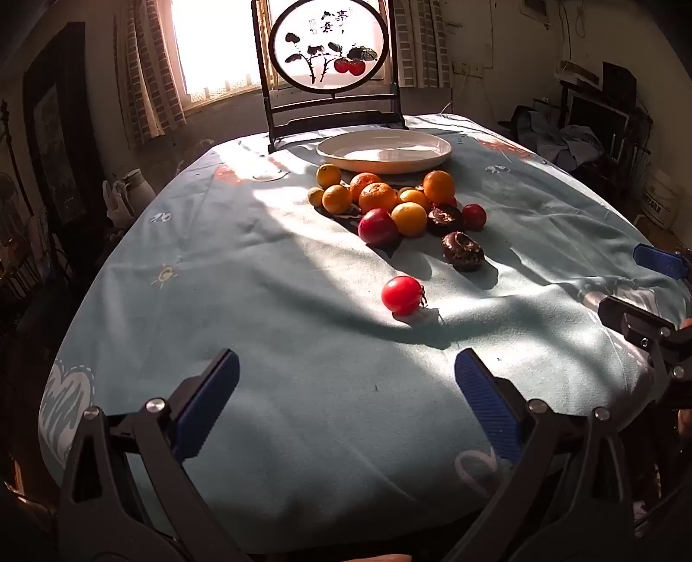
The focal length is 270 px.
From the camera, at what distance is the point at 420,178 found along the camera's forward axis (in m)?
0.397

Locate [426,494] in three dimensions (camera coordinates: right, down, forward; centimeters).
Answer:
(4.2, 11.5, 9.9)

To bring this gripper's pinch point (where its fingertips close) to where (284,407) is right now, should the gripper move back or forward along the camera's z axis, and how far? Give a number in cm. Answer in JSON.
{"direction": "forward", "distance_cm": 2.0}

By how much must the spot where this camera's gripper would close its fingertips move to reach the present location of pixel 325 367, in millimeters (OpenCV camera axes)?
(-14, 29, 45)

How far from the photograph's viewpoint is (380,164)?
36.8 centimetres

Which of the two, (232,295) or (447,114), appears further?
(447,114)

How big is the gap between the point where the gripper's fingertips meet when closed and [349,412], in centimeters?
5.0

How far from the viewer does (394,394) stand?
0.494 ft

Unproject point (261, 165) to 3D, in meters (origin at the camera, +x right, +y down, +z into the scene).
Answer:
(-0.177, -0.230, 0.508)

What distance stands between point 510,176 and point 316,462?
1.541 ft

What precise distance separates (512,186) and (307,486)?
1.496 ft

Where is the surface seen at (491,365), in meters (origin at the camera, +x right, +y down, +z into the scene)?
(0.098, 0.062, 0.153)

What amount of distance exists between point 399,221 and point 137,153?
1.539 m

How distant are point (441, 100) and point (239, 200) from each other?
1.230m

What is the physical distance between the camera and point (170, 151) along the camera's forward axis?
1.068 m

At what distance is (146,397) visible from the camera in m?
0.156

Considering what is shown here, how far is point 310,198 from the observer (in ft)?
1.134

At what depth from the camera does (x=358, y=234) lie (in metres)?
0.271

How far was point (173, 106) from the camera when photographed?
86.9cm

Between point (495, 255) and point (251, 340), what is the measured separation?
25.0 cm

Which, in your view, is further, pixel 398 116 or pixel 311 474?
pixel 398 116

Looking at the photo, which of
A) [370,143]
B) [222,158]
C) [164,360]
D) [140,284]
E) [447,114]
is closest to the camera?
[164,360]

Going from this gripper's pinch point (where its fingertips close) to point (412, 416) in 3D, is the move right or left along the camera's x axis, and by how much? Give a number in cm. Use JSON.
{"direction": "right", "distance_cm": 3.9}

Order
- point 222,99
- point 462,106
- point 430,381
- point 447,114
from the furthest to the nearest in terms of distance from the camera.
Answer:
point 462,106
point 222,99
point 447,114
point 430,381

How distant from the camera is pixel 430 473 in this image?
0.107 metres

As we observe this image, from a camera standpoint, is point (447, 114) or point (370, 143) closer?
point (370, 143)

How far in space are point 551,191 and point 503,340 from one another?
0.344m
